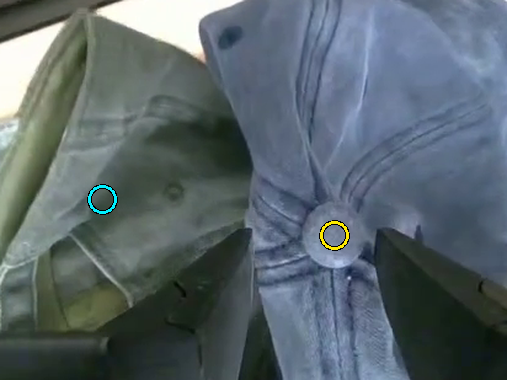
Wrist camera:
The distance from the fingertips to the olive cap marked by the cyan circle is ten centimetres.
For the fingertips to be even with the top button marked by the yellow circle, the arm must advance one centimetre.
